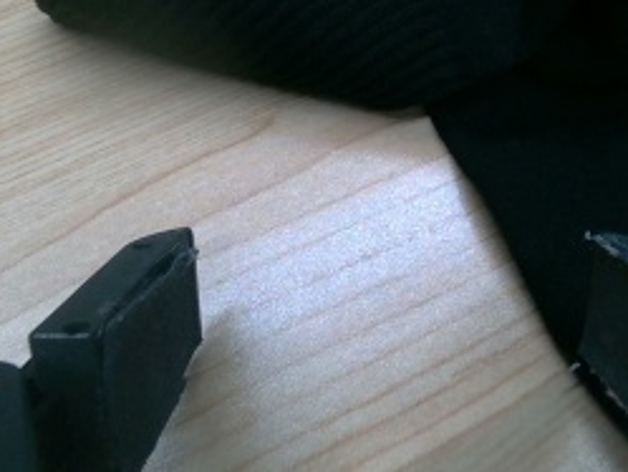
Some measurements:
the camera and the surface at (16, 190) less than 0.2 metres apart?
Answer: Yes.
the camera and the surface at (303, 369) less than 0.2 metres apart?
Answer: Yes.
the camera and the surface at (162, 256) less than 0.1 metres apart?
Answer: Yes.
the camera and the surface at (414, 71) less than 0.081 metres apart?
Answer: No.
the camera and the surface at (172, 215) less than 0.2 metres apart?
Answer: Yes.
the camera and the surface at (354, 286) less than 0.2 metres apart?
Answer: Yes.
